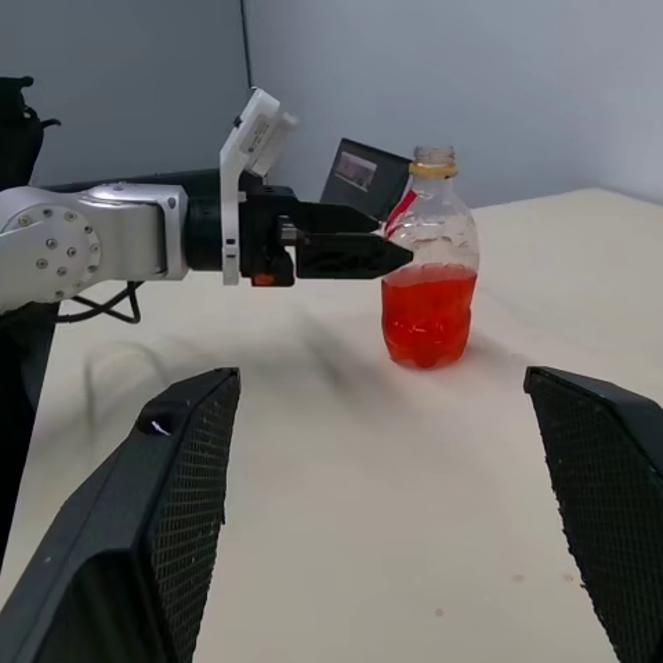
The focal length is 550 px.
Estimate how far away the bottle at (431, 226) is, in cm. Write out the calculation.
Physical span ≈ 15.4 cm
Edges: (428, 368), (434, 148)
Span in the image = √((434 - 428)² + (368 - 148)²) = 220 px
Depth = focal length · physical span / span in the image = 550 · 15.4 / 220 = 38.5 cm
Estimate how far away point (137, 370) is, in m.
0.419
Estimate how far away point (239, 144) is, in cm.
31.6
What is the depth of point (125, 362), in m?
0.431
